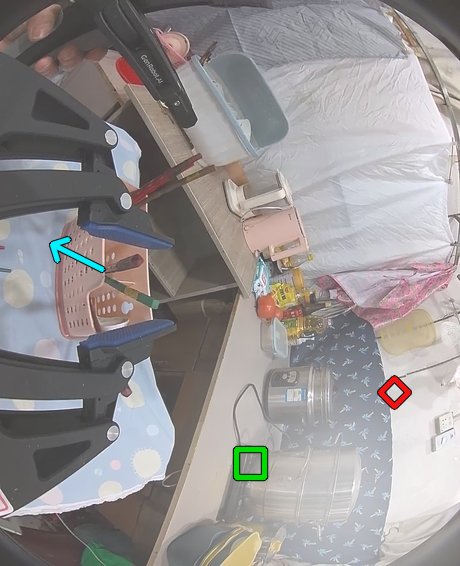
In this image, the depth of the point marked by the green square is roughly 49.2 centimetres.
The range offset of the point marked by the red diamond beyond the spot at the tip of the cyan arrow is 48.1 centimetres.
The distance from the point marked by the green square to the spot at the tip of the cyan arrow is 72.7 centimetres.
